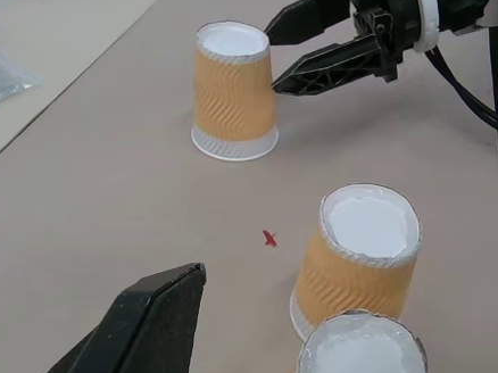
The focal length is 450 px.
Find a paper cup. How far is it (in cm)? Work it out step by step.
Pixel: (234, 122)
Opposite edges: (235, 23), (235, 160)
Size in pixels = 160 - 23 = 137 px
True size: about 9.8 cm
Distance = focal length * true size / size in pixels = 450 * 9.8 / 137 = 32.2 cm
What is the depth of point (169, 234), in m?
0.300
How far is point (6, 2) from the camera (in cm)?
47.0
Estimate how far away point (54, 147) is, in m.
0.341
